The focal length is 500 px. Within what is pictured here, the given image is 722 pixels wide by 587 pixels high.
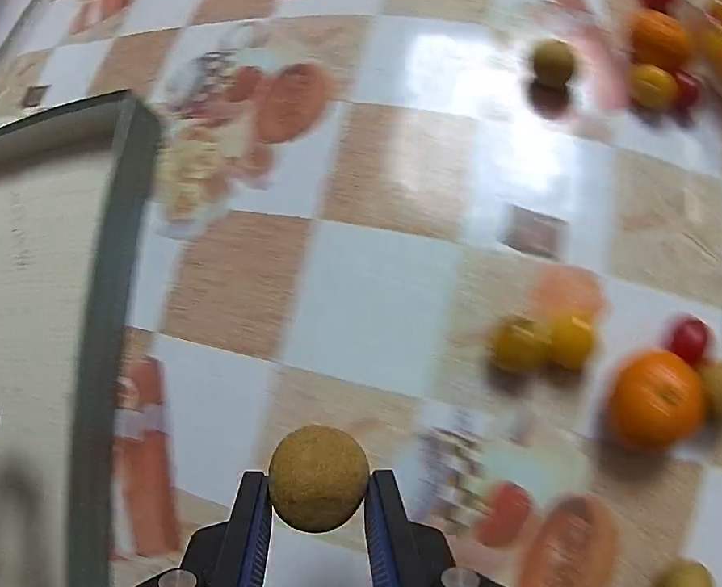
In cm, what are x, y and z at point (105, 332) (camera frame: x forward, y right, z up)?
(20.7, -11.7, -1.5)

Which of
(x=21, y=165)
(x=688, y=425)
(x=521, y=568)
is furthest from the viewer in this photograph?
(x=21, y=165)

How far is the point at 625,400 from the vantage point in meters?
0.154

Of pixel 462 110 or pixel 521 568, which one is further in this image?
pixel 462 110

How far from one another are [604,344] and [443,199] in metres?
0.091

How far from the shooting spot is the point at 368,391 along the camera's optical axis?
19.7 centimetres

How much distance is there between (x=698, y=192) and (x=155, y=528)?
0.300 m

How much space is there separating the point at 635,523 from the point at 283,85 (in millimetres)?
265

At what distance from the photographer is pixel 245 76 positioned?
25.7cm

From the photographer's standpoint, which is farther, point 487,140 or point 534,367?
point 487,140

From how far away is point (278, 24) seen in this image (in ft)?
0.867

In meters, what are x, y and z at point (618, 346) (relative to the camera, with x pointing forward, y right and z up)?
(0.183, 0.105, -0.018)

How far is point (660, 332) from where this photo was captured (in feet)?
0.594

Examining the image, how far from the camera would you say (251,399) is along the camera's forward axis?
0.205m

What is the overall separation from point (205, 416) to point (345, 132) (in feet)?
0.484

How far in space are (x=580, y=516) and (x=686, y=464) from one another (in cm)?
5.2

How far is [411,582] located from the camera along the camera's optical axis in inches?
2.75

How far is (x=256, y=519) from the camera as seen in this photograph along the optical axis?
90 mm

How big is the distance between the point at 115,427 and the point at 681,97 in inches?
12.69

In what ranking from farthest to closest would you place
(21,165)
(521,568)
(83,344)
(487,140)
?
(21,165) > (487,140) > (83,344) > (521,568)

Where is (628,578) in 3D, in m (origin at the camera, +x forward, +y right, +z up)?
(0.155, 0.112, -0.109)

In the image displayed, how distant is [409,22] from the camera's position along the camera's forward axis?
9.71 inches

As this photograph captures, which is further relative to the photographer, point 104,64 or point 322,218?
point 104,64
